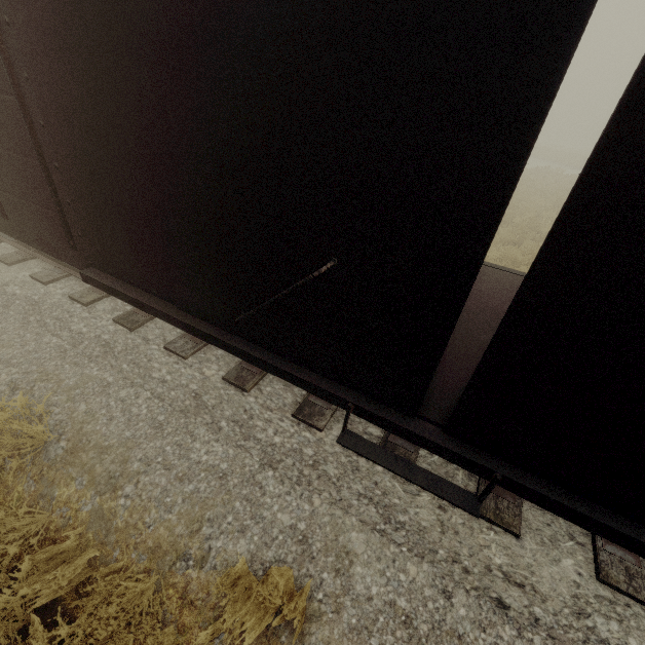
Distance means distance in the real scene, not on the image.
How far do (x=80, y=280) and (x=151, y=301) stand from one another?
3.43 m

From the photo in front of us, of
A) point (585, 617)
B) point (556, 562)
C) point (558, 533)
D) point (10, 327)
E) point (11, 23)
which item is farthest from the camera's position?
point (10, 327)

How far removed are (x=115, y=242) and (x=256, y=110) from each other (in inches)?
85.4

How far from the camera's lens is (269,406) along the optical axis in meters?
3.94

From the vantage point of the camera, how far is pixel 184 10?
1775 millimetres

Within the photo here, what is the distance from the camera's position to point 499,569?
9.42 ft

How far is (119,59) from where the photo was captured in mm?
2151

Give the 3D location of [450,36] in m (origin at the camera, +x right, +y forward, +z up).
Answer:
(0.52, 1.33, 1.16)

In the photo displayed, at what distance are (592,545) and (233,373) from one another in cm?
408

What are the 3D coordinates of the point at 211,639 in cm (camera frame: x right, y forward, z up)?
(-84, 248, -238)

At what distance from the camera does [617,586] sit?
2775 millimetres

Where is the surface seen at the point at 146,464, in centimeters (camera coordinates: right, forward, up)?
(-181, 337, -146)

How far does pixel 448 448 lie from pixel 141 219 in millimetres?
3069

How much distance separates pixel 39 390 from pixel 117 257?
2.09 meters

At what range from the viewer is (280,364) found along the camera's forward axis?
276 cm

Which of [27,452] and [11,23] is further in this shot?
[27,452]

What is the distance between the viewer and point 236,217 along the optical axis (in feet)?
7.56

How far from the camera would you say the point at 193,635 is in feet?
8.61

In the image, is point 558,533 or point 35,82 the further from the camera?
point 558,533

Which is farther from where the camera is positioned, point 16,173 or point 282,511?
point 16,173

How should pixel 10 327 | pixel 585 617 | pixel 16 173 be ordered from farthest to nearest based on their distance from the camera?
pixel 10 327
pixel 16 173
pixel 585 617

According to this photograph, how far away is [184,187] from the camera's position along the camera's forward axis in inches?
94.4
